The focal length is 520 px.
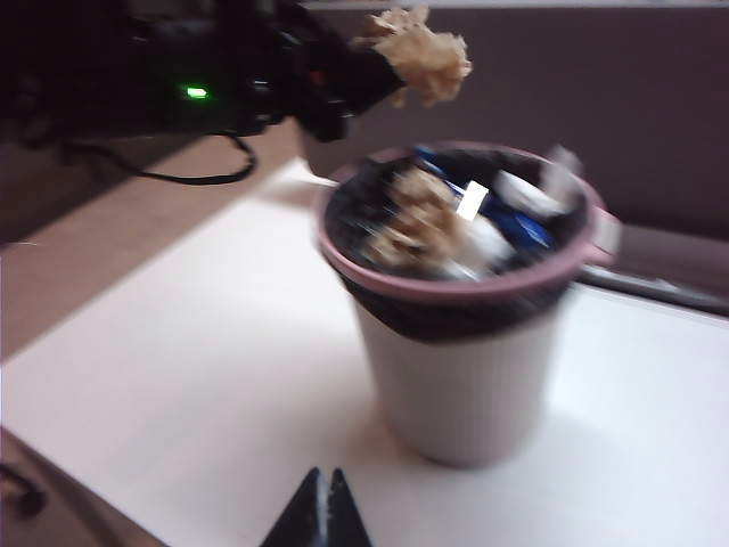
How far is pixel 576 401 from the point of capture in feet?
1.953

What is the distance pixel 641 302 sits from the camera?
0.713m

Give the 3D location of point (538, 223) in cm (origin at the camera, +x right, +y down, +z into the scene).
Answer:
(14.7, -4.2, 45.5)

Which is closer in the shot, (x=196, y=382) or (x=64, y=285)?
(x=196, y=382)

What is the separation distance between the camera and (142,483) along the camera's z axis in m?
0.573

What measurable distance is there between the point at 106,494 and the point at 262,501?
17.9cm

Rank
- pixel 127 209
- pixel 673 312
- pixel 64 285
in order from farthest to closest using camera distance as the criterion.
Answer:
pixel 127 209 > pixel 64 285 > pixel 673 312

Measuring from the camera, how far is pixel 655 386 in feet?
1.965

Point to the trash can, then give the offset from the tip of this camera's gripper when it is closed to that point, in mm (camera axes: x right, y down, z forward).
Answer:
(461,377), offset (88, 55, 353)

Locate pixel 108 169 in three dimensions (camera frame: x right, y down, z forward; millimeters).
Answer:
(-1568, -613, 3114)

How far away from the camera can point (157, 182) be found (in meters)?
3.064

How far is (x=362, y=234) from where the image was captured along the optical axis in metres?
0.473

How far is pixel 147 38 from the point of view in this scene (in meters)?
0.240

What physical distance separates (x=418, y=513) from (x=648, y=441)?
0.253 meters

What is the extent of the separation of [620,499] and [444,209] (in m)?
0.330

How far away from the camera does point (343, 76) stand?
26.0 centimetres

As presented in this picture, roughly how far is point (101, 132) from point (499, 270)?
307mm

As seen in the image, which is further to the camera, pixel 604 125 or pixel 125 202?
pixel 125 202

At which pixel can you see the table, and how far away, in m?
(206, 377), 0.692 m
